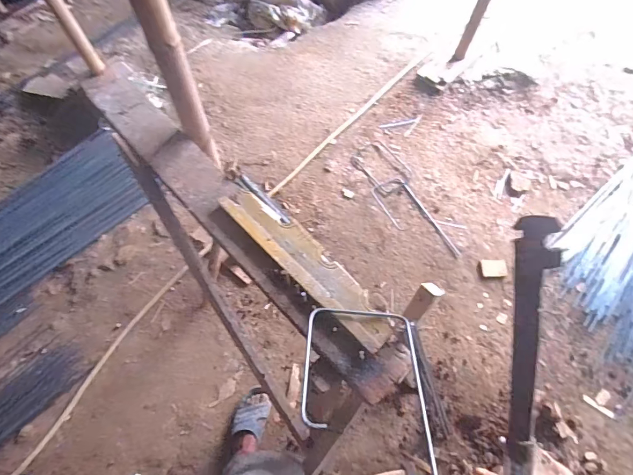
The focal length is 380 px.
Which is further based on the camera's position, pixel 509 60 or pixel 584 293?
pixel 509 60

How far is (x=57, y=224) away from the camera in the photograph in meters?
1.93

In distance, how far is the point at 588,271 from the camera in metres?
1.60

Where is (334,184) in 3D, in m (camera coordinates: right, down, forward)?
(0.085, -0.253, 1.822)

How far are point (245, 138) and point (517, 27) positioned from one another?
65.06 inches

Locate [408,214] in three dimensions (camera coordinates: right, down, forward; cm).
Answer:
(40.8, -10.0, 169.4)

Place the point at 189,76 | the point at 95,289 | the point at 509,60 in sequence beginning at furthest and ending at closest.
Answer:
1. the point at 509,60
2. the point at 95,289
3. the point at 189,76

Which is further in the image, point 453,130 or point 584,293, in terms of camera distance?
point 453,130

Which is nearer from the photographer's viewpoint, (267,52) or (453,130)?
(453,130)

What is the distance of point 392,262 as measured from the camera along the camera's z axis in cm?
159.4

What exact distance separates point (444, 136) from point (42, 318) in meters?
2.13

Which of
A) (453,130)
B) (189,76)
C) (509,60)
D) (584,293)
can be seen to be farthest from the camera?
(509,60)

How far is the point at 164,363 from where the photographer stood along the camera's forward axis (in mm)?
1546

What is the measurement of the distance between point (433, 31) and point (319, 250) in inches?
78.21

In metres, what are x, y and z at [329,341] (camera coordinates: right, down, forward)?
(0.024, 0.190, 0.705)

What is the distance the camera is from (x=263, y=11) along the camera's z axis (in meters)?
2.56

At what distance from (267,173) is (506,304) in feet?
3.94

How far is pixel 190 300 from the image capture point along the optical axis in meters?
1.63

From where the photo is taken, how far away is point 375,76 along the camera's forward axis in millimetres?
2142

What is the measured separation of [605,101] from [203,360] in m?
2.47

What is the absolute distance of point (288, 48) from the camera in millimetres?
2359

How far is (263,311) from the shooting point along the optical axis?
1.56 meters

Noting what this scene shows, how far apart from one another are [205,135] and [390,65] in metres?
1.55
